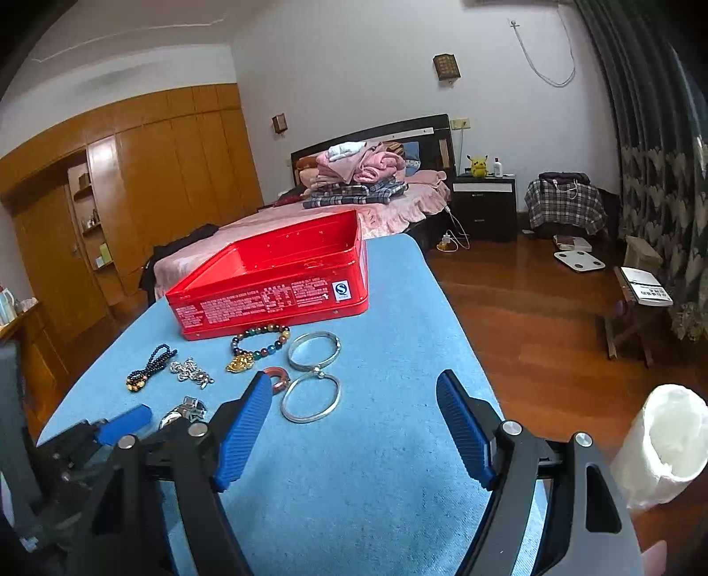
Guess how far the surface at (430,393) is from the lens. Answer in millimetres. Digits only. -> 166
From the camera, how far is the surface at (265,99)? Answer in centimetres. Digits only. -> 269.1
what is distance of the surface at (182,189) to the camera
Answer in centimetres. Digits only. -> 263.1
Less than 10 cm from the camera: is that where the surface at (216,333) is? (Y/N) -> N
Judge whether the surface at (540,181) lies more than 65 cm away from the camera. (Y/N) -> Y
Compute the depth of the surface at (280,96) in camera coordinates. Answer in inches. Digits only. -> 100.9
